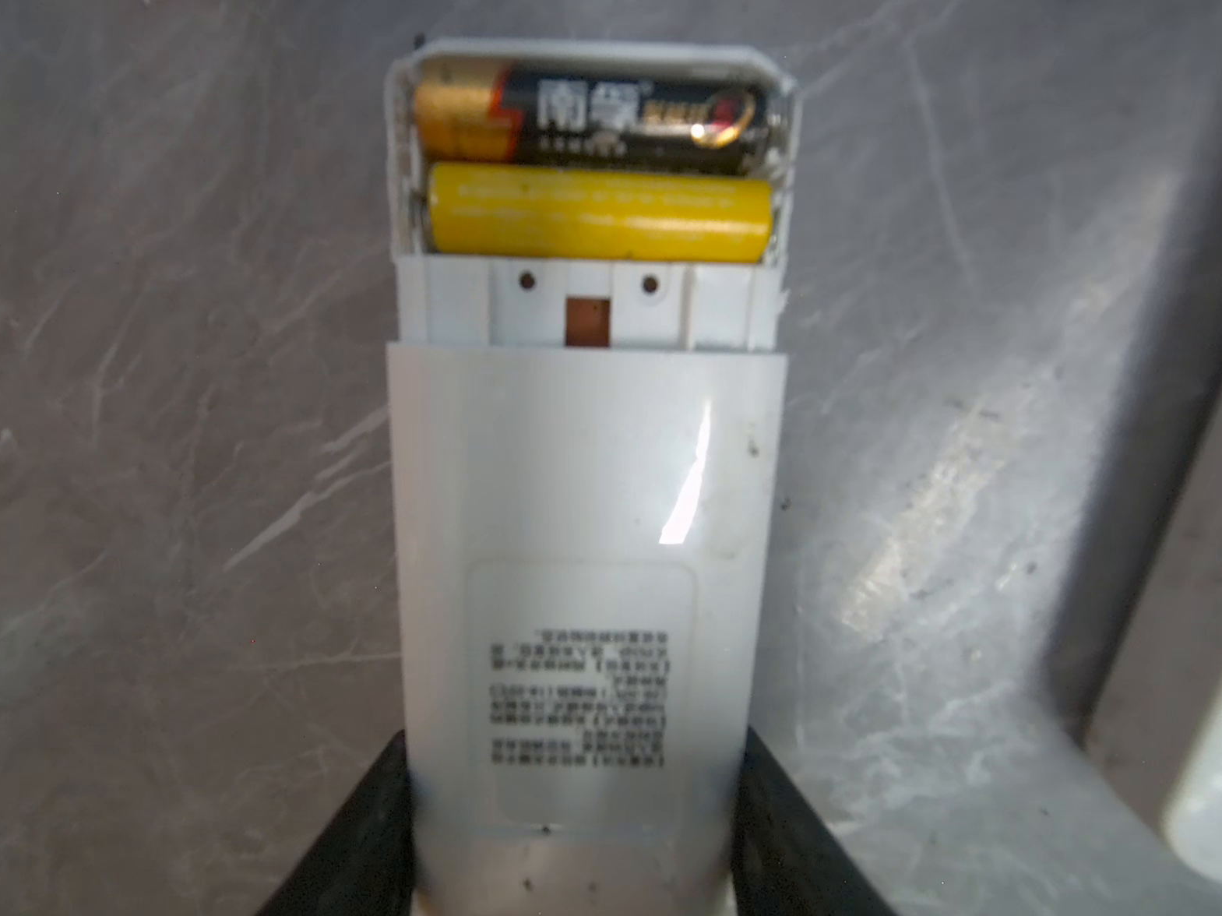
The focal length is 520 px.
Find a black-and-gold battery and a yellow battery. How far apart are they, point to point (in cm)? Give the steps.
Black-and-gold battery: pixel (496, 111), depth: about 6.5 cm
Yellow battery: pixel (501, 209), depth: about 6.7 cm
Difference across the image: about 1.0 cm
Depth difference = 6.7 - 6.5 = 0.2 cm
Total distance = sqrt(difference across the image^2 + depth difference^2) = sqrt(1.0^2 + 0.2^2) = 1.0 cm
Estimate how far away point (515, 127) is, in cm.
6.6
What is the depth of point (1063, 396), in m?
0.072
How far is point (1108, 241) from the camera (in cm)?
6.7
